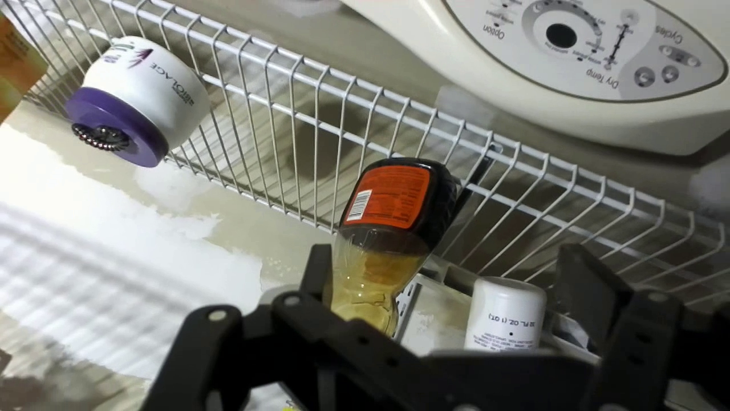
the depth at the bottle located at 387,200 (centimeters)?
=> 36.4 centimeters
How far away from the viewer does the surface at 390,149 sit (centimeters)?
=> 38.9 centimeters
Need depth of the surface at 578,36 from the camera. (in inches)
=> 17.9 inches
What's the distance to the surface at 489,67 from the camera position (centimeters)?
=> 46.1 centimeters
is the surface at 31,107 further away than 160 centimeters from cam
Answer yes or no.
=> no
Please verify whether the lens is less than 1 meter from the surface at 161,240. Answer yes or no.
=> yes
